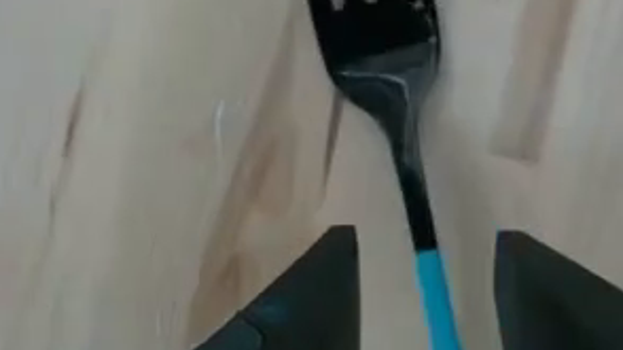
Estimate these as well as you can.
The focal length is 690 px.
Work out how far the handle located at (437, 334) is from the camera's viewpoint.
About 14.4 cm

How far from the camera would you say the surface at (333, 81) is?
About 14.1 cm

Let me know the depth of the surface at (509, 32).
About 14.1 cm

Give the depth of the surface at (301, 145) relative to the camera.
About 14.8 cm

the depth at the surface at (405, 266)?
About 14.8 cm

